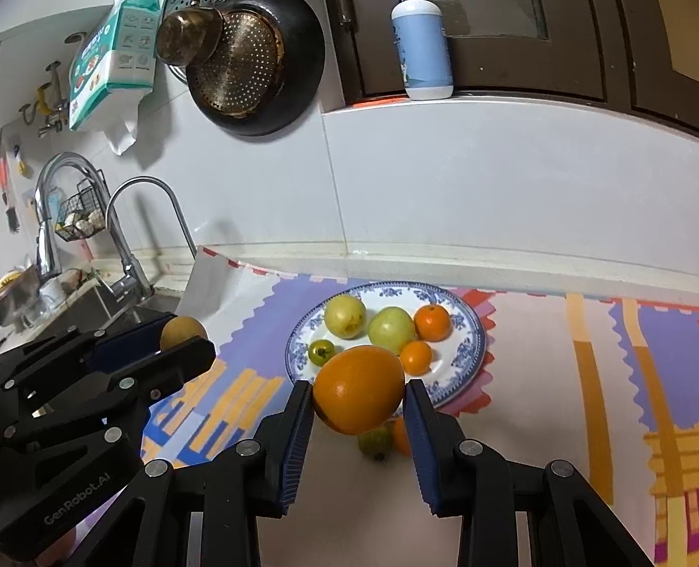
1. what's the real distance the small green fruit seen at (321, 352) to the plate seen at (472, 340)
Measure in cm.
15.8 cm
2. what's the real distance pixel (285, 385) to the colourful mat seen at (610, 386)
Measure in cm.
34.2 cm
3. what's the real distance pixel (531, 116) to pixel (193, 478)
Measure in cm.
39.0 cm
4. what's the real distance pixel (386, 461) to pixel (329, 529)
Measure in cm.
7.4 cm
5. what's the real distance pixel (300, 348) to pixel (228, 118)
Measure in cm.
32.1 cm
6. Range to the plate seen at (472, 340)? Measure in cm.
30.7 cm
